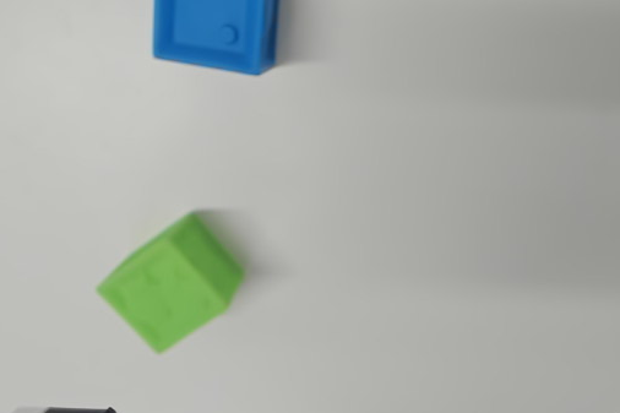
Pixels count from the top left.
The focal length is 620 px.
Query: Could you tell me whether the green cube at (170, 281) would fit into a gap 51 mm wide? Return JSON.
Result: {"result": false}
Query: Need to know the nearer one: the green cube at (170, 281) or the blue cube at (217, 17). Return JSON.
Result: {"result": "blue cube"}
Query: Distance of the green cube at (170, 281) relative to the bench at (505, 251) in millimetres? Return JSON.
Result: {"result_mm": 209}
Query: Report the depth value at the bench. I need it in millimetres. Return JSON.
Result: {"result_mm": 407}
